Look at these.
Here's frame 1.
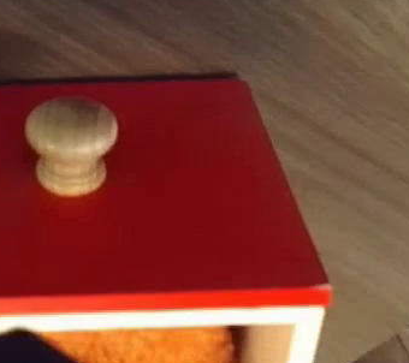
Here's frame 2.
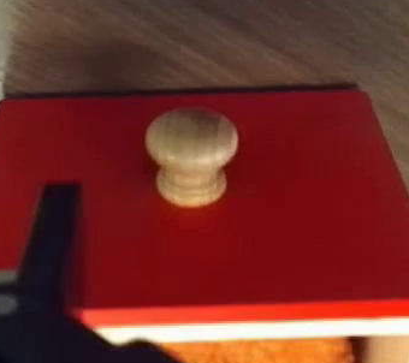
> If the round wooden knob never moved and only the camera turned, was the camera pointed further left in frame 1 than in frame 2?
no
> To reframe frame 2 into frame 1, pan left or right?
right
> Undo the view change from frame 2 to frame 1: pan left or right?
left
